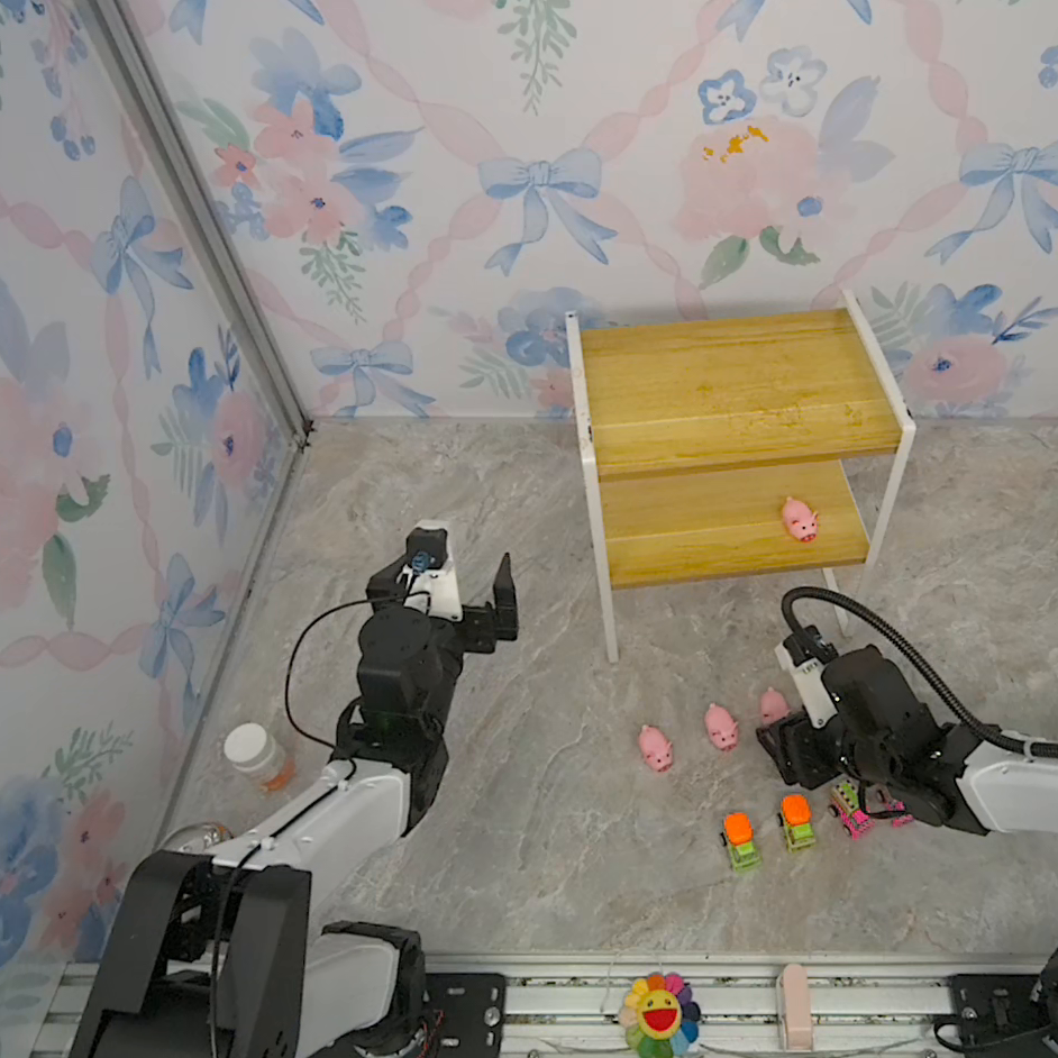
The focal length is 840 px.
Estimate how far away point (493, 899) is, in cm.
82.4
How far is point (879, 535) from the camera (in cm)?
84.3
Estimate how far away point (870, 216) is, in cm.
100.9
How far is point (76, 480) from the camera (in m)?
0.79
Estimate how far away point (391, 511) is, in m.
1.13
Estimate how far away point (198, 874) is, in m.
0.47
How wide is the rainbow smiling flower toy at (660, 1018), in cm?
7.1
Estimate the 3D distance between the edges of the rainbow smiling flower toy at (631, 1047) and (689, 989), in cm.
6.9
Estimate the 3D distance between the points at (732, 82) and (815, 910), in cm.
85.5
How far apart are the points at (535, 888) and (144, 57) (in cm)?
92.9
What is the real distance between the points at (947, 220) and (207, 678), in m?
1.06
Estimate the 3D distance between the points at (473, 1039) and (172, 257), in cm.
88.4
